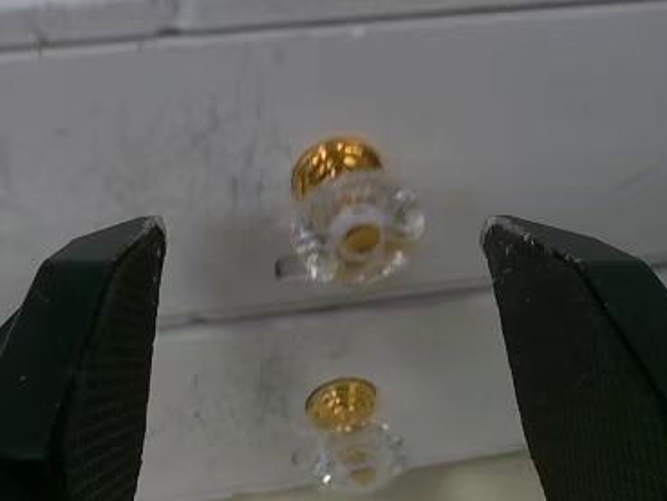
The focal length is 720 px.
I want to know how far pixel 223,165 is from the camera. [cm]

10.1 centimeters

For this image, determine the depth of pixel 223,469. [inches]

5.8 inches

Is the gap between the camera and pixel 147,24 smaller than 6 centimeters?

nope

